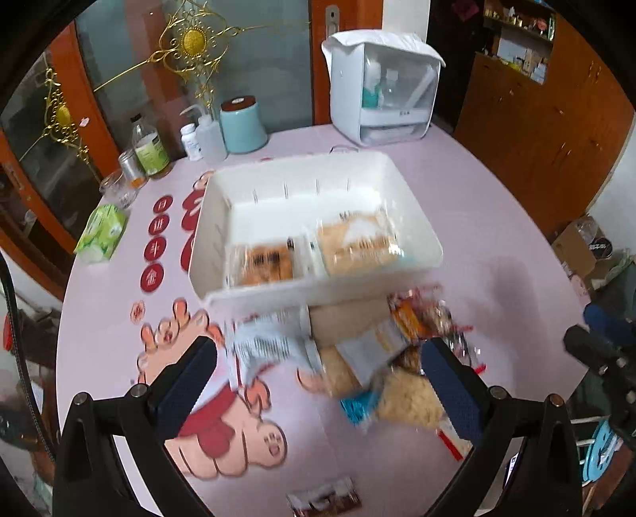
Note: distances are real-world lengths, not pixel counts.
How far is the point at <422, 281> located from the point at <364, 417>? About 21.1 cm.
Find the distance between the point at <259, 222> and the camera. About 41.0 cm.
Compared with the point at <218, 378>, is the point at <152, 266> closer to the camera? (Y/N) N.
